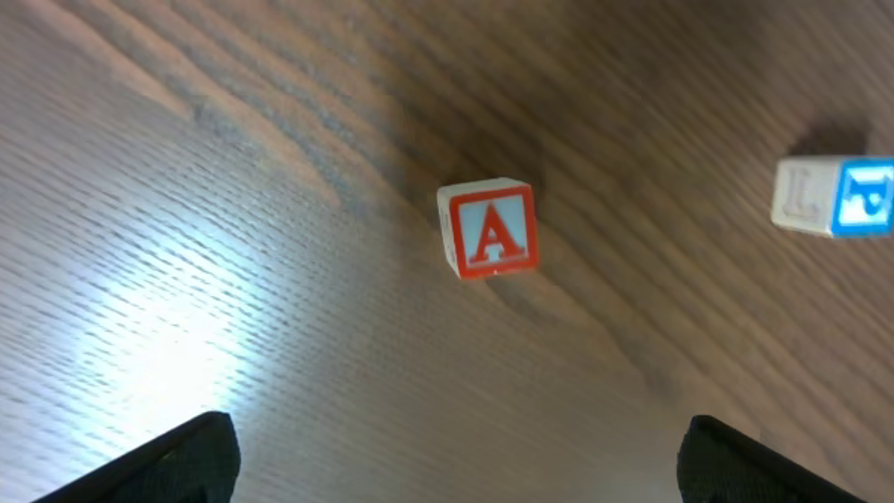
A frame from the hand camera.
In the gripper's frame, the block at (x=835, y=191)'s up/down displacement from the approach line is 1.7 cm up.
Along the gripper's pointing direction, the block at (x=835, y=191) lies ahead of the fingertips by 11.1 cm.
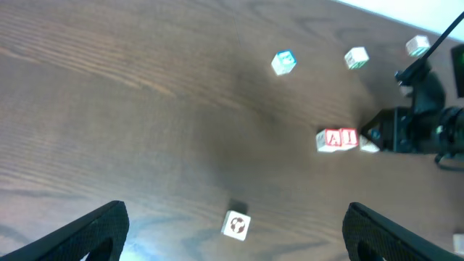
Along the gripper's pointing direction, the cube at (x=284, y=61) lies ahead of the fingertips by 36.5 cm.
